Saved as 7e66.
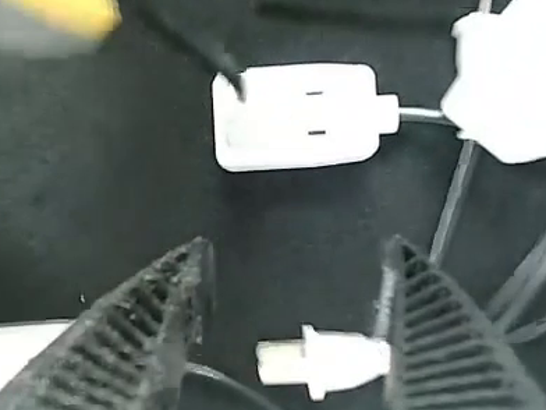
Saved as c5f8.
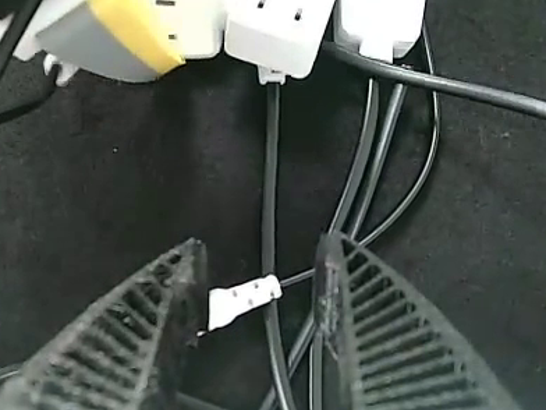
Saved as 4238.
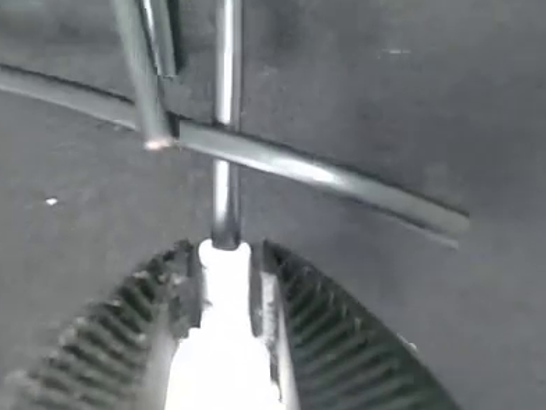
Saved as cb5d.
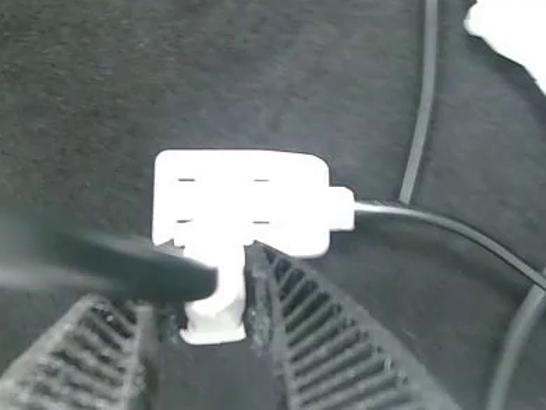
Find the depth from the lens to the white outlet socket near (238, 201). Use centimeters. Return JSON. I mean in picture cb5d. {"estimate_cm": 17.4}
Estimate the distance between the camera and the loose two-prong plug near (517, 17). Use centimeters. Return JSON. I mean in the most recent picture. {"estimate_cm": 19.4}
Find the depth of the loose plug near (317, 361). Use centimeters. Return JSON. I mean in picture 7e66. {"estimate_cm": 19.3}
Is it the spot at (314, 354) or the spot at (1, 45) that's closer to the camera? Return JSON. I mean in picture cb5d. {"estimate": "spot at (314, 354)"}
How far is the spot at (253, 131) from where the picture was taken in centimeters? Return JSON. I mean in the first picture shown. {"estimate_cm": 18.7}
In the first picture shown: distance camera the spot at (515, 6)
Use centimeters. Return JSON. {"estimate_cm": 18.0}
